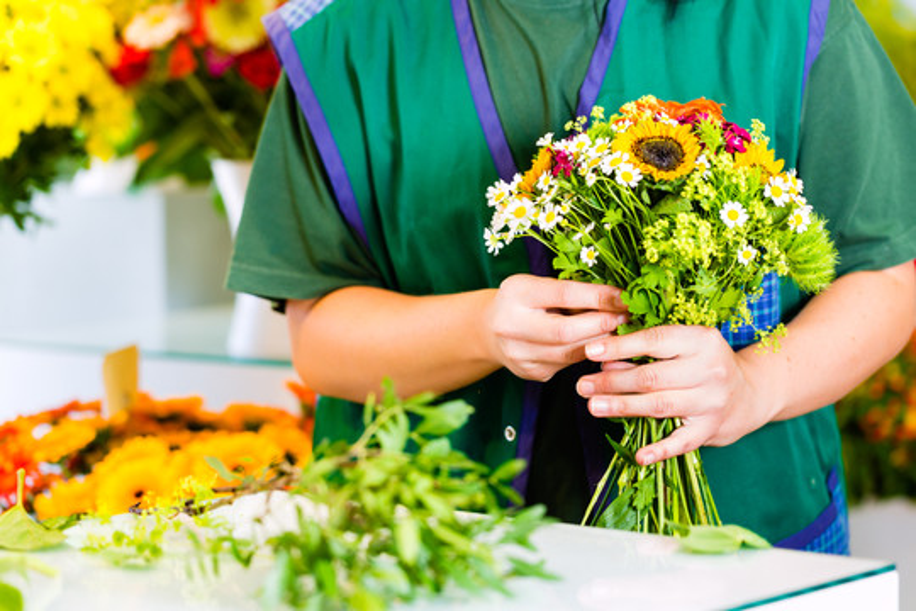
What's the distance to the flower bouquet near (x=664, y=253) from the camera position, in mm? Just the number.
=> 1473
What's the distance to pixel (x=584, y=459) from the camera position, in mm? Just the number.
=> 1761
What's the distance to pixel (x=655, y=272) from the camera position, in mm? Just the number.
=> 1480
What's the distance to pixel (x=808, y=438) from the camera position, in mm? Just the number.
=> 1813
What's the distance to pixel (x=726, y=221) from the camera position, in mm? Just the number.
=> 1456
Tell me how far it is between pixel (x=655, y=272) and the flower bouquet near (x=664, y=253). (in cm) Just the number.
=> 1.7
